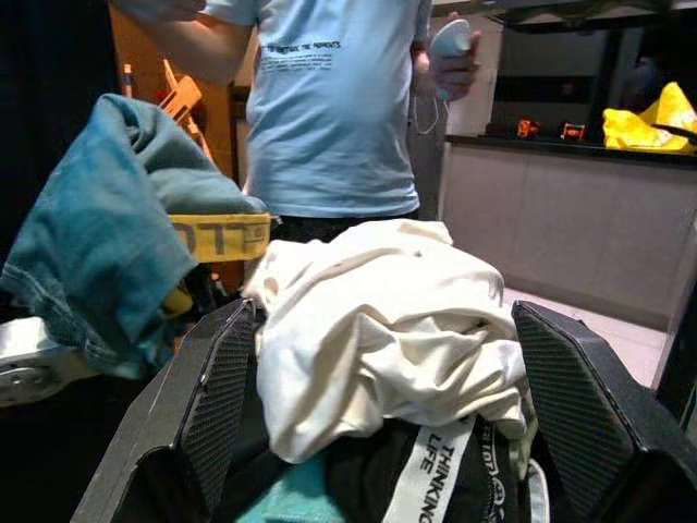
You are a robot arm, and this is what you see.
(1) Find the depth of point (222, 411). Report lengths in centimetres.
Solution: Roughly 8.6 cm
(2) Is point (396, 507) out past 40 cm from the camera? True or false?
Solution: False
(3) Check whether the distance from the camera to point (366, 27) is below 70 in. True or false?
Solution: True
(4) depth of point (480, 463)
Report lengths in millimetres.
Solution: Roughly 223 mm
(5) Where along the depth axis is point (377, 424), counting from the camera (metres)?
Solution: Roughly 0.226 m
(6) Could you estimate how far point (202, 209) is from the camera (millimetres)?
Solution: Roughly 269 mm
